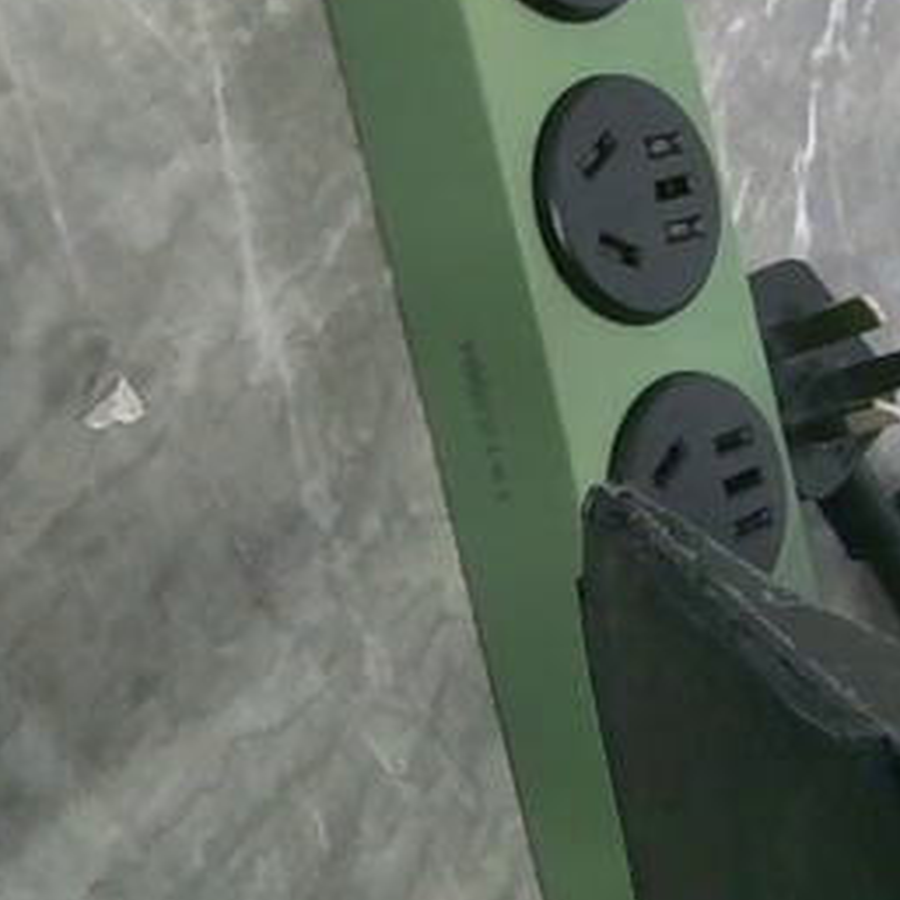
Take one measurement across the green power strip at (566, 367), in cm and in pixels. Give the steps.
Actual span: about 5.3 cm
Edge pixels: (424, 402), (754, 323)
Span in the image = sqrt((754 - 424)^2 + (402 - 323)^2) = 339 px
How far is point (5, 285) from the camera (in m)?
0.177
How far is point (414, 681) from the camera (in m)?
0.206
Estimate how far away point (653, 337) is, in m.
0.200
